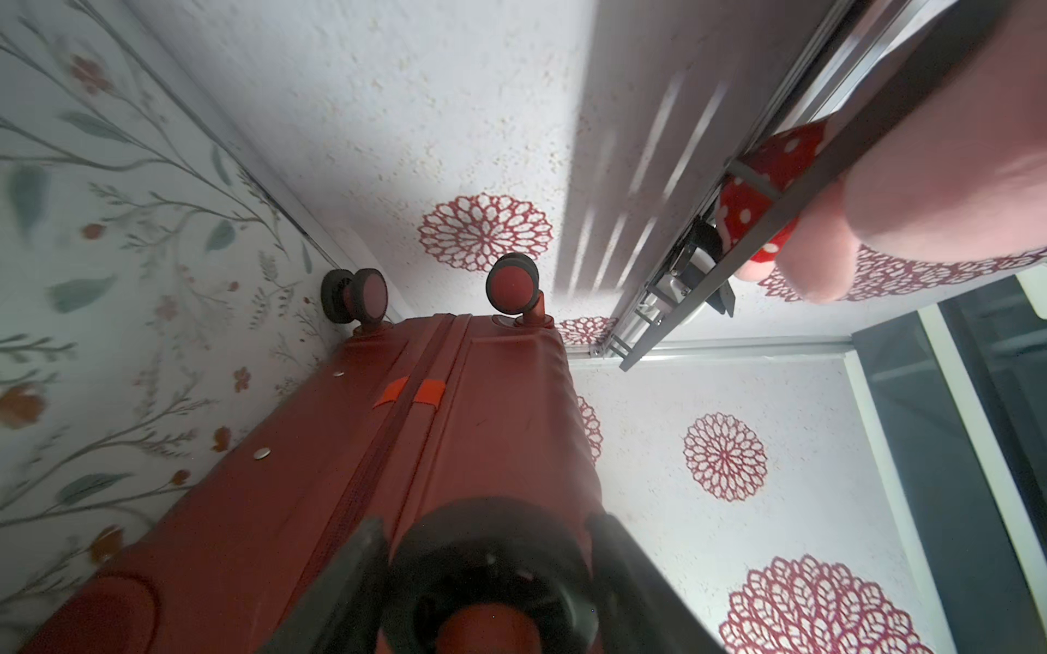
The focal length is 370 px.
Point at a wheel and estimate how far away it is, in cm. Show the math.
Position in the image: (514, 271)
Opposite edges: (486, 283), (538, 283)
Apparent span = 538 - 486 = 52 px
True span: about 4.9 cm
Depth = focal length * true span / apparent span = 370 * 4.9 / 52 = 34.9 cm
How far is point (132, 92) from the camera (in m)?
0.20
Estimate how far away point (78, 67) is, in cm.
17.4
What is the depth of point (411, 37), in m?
0.23
